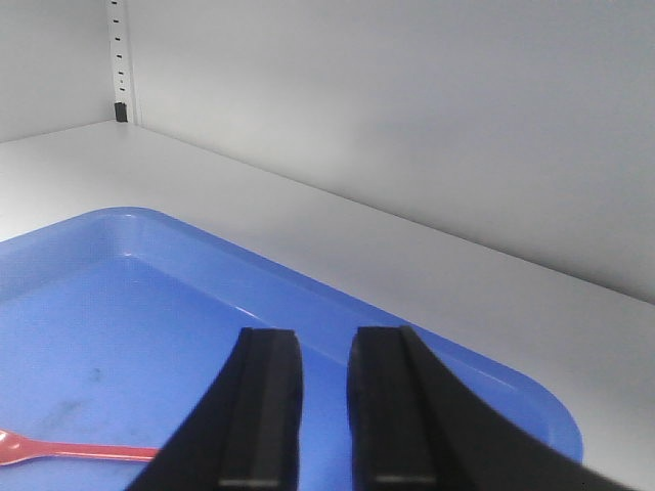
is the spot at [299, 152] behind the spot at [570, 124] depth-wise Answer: yes
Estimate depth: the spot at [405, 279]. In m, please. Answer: 0.368
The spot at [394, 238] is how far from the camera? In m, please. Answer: 0.423
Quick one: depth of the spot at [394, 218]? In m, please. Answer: 0.458
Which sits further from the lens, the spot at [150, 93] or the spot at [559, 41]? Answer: spot at [150, 93]
